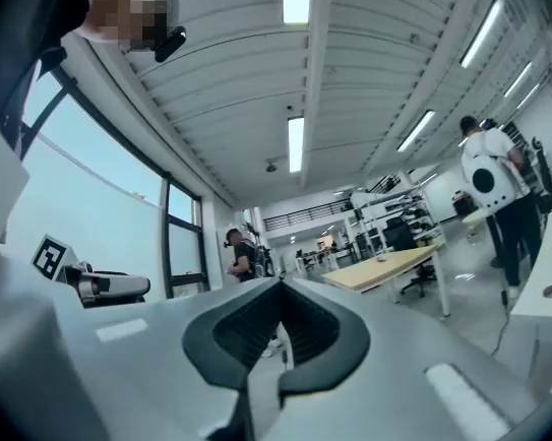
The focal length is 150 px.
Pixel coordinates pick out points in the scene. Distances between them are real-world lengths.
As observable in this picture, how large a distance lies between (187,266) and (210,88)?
2315 mm

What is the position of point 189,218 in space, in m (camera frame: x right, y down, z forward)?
(-1.495, -0.003, 2.480)

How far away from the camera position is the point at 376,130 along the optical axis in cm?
231.2

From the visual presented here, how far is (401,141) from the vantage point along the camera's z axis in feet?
8.397

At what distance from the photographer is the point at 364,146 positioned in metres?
2.773

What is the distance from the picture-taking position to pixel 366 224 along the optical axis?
3525mm

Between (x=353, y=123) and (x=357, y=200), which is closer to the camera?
(x=353, y=123)

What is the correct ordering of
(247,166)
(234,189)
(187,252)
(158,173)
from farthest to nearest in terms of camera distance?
(234,189) > (247,166) > (187,252) > (158,173)

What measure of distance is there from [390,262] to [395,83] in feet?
8.033

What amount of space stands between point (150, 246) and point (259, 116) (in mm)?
2078

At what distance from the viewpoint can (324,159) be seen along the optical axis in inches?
117.10

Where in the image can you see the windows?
[86,211]

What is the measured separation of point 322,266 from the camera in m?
4.290

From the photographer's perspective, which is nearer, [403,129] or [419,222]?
[403,129]

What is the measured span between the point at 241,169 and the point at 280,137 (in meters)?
0.985

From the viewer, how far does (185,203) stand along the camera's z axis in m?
2.419

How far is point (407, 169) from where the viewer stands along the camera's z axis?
11.269ft

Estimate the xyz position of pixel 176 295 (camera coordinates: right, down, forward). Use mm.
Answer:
(-1277, 984, 1724)
